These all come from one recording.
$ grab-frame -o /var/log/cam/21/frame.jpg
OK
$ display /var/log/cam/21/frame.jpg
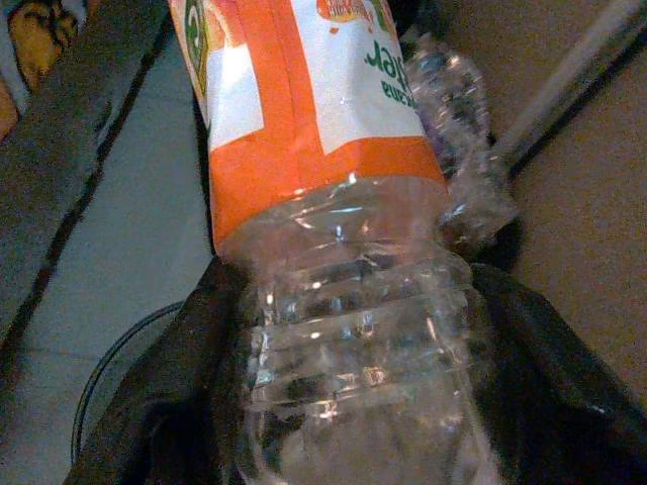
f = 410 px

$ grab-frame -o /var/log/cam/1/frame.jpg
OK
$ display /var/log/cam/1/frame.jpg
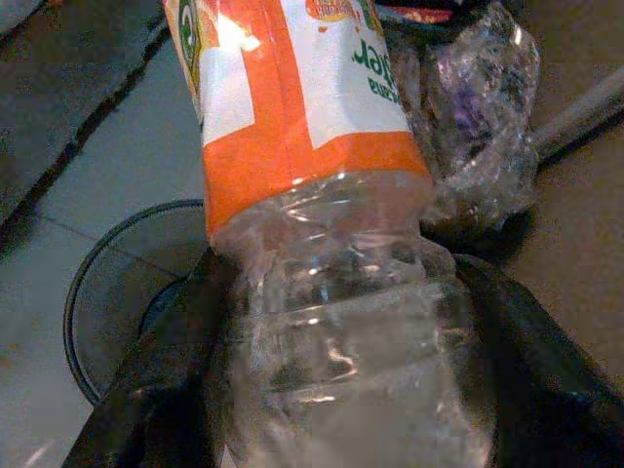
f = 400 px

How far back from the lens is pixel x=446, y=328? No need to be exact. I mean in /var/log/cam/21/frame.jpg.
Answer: ~0.07 meters
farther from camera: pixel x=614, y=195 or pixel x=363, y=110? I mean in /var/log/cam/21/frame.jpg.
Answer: pixel x=614, y=195
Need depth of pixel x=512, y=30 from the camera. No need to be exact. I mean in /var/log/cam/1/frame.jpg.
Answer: ~0.41 meters
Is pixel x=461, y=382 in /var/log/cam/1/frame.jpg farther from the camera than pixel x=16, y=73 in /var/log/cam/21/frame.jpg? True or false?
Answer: false
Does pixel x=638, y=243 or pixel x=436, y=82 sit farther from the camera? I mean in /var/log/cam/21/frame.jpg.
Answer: pixel x=436, y=82
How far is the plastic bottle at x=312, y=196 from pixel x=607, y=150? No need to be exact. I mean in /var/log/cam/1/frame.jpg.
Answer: ~0.48 meters
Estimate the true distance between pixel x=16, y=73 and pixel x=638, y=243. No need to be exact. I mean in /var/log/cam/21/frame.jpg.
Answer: ~0.61 meters
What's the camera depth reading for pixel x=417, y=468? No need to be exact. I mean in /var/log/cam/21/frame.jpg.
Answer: ~0.07 meters
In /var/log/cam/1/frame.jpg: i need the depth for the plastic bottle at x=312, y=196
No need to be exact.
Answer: ~0.07 meters
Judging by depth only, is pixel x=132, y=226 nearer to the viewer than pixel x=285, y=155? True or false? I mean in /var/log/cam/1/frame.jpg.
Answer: false
